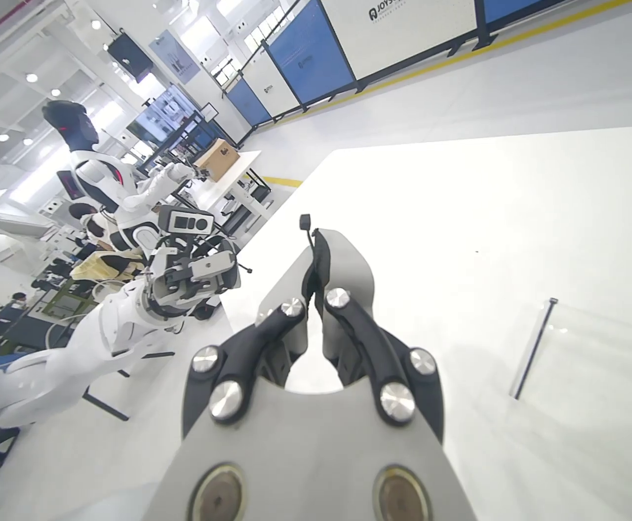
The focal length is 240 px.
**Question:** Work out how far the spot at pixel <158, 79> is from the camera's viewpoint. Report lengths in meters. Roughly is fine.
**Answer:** 4.05 m

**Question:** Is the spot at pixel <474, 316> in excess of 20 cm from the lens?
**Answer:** yes

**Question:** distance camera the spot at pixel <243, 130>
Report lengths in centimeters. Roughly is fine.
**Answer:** 462 cm

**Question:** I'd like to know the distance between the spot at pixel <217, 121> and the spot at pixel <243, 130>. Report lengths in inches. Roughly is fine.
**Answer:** 20 in

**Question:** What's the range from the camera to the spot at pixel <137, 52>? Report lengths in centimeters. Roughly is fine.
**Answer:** 380 cm

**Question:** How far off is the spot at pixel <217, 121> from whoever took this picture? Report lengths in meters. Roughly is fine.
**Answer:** 4.36 m

